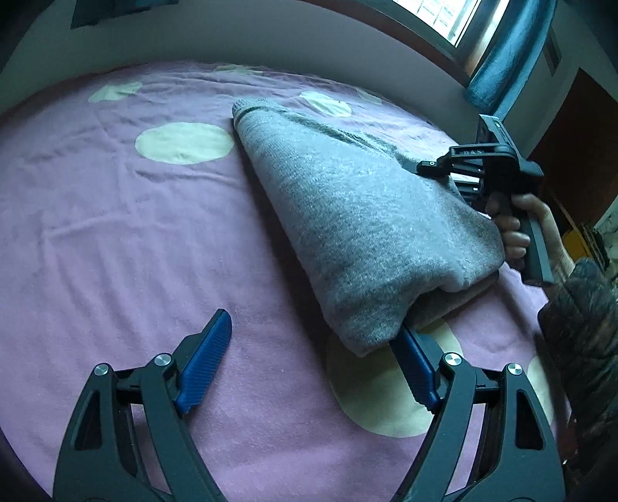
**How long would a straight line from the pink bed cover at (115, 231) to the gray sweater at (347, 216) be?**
About 14.5 cm apart.

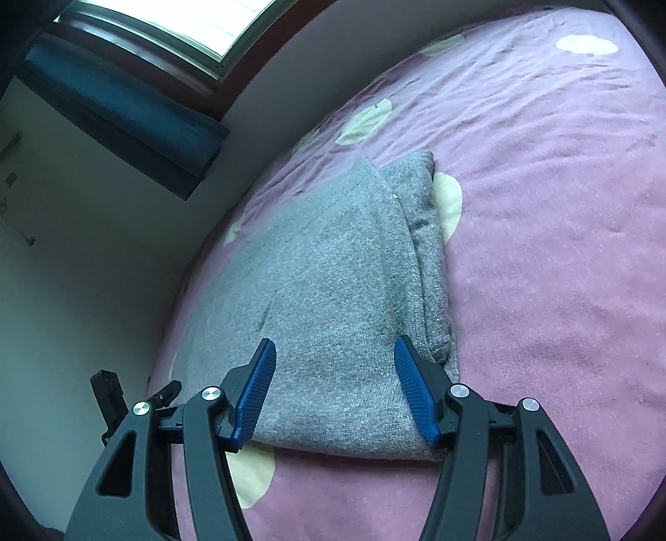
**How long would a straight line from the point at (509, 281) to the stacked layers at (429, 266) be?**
About 4.3 cm apart.

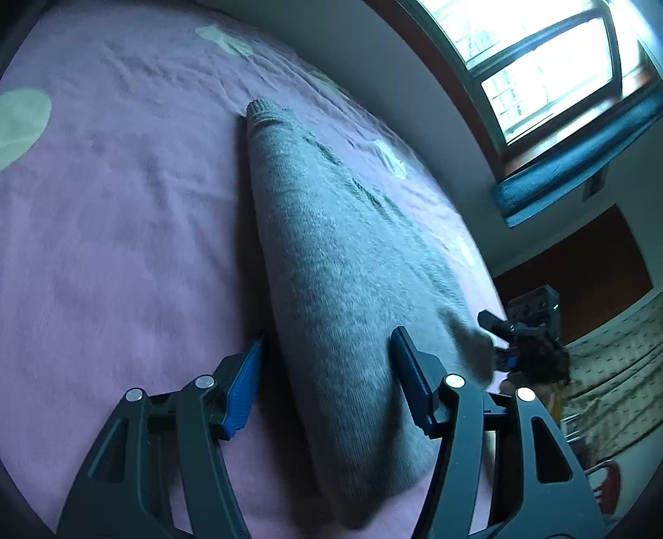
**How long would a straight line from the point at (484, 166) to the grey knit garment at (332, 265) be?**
About 113.4 cm apart.

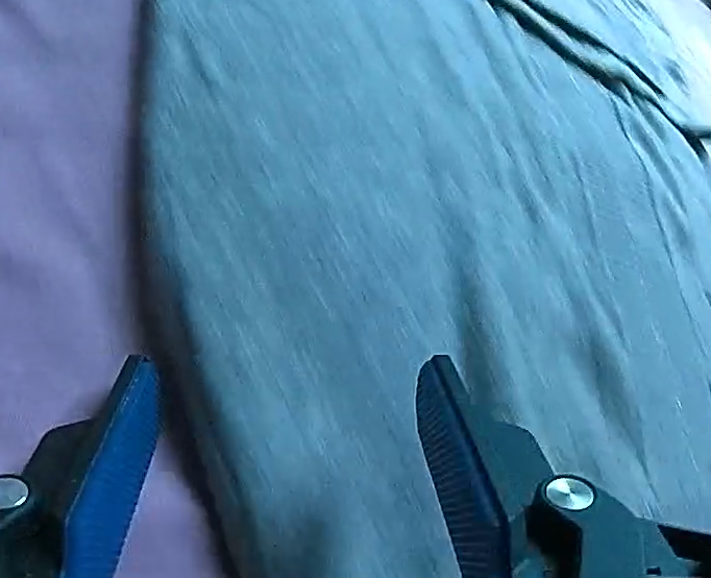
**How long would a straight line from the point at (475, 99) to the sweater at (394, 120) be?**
About 5.6 cm apart.

